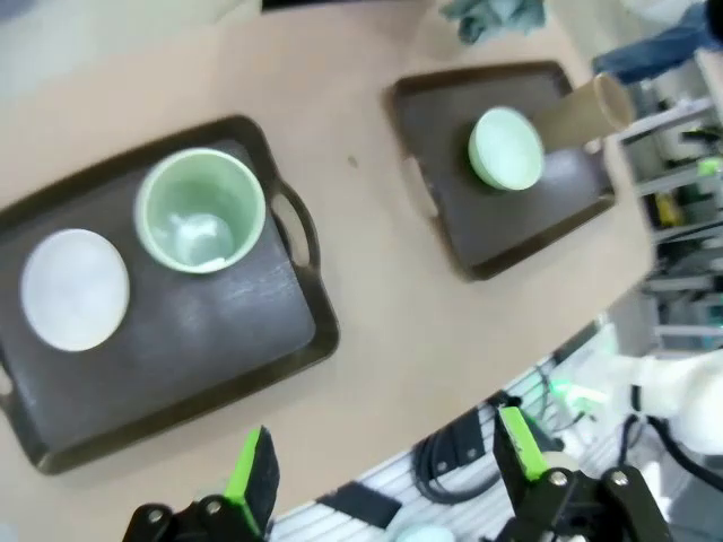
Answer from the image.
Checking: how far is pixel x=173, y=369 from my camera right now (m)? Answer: 0.394 m
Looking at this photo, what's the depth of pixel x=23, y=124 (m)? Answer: 0.326 m
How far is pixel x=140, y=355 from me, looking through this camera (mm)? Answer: 380 mm
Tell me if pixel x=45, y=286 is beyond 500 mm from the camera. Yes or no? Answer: no
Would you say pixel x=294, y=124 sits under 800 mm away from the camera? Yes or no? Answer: yes
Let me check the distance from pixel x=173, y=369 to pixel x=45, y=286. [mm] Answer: 161 mm
